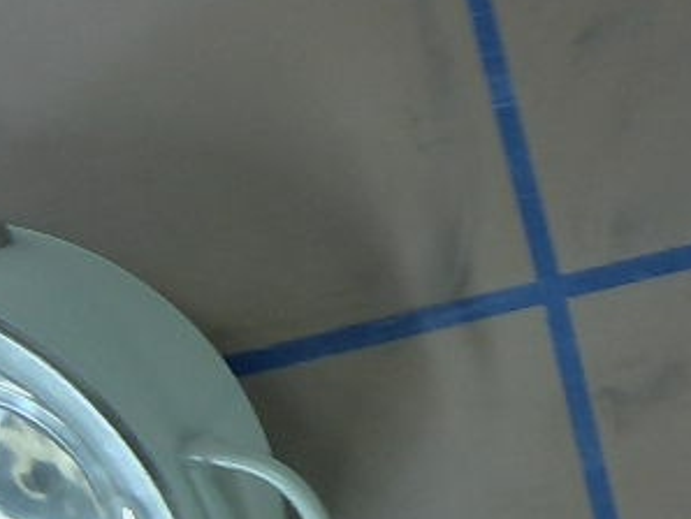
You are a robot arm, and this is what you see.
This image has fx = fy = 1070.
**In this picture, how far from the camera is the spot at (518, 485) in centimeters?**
roughly 44.0 cm

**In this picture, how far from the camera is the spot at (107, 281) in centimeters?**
roughly 42.0 cm

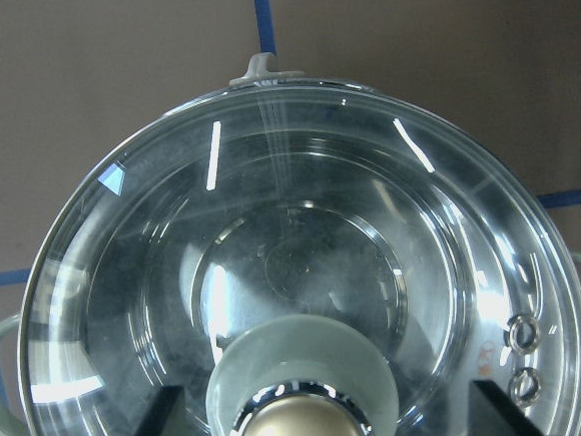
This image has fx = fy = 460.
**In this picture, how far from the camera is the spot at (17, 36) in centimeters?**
roughly 31.6 cm

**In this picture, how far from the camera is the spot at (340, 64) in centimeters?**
roughly 30.9 cm

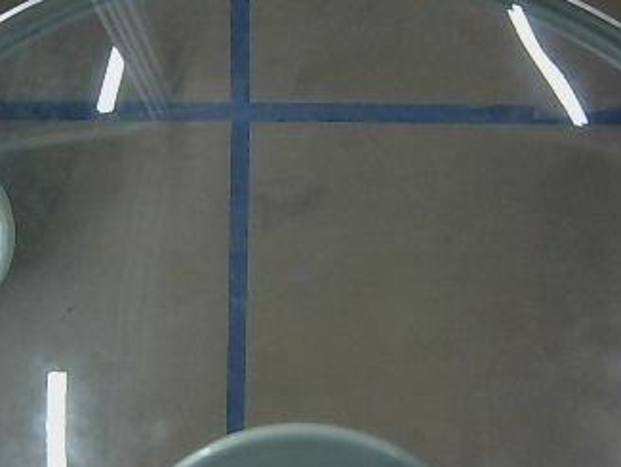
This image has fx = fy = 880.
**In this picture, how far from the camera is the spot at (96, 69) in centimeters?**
roughly 41.2 cm

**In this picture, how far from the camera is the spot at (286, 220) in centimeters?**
roughly 46.0 cm

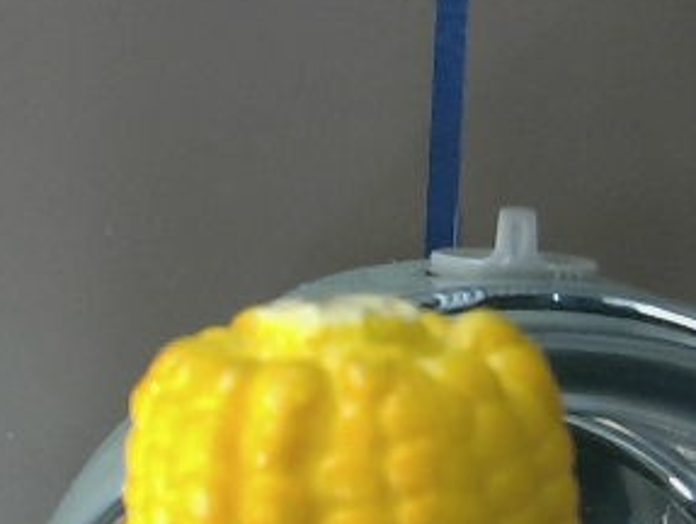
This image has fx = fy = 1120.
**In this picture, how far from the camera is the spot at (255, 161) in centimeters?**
roughly 34.4 cm

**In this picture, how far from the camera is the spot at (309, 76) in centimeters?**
roughly 34.6 cm

